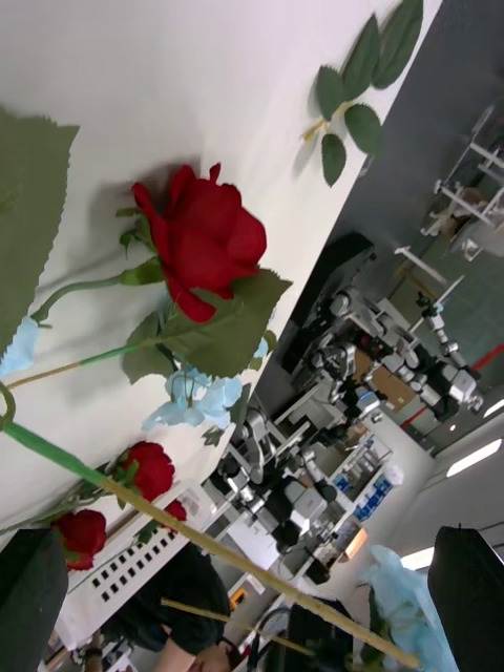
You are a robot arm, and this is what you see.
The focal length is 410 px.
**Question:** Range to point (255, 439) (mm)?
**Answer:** 2495 millimetres

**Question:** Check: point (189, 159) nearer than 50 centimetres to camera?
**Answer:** yes

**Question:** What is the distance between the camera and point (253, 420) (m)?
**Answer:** 2.477 metres

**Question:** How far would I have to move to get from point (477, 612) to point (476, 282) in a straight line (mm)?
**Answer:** 5225 millimetres

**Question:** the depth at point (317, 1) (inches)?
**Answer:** 9.7 inches

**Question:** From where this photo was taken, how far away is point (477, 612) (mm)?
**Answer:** 85 millimetres

